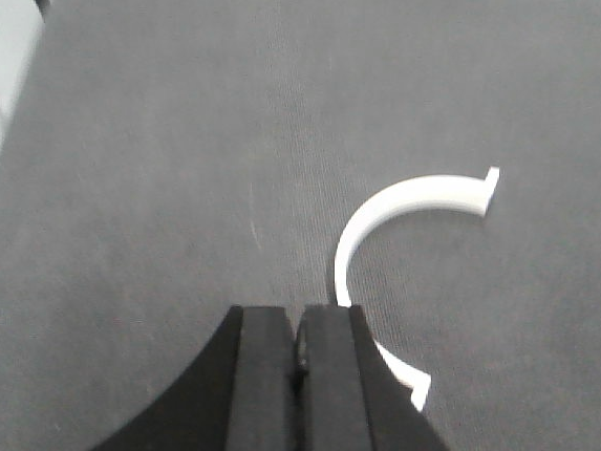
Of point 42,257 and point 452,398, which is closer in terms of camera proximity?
point 452,398

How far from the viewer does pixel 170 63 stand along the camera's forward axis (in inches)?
20.17

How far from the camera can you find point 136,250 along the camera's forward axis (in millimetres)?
401

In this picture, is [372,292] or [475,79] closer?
[372,292]

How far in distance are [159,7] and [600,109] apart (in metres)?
0.452

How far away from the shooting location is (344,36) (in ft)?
1.709

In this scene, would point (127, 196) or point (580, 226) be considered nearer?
point (580, 226)

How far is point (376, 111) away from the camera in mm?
464

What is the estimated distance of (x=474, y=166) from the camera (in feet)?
1.396

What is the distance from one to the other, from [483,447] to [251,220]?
0.218 m

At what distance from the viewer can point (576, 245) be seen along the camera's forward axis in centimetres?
38.6

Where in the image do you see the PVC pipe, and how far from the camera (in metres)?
[382,210], 0.400 metres

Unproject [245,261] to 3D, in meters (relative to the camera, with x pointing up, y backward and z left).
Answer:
(-0.027, -0.392, 0.041)

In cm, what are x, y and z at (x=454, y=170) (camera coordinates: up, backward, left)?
(4.5, -42.5, -12.6)

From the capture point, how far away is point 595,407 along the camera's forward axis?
328mm

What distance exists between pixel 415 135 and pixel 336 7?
0.639ft

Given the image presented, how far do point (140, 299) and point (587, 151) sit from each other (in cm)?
37.3

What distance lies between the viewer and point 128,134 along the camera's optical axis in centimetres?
46.5
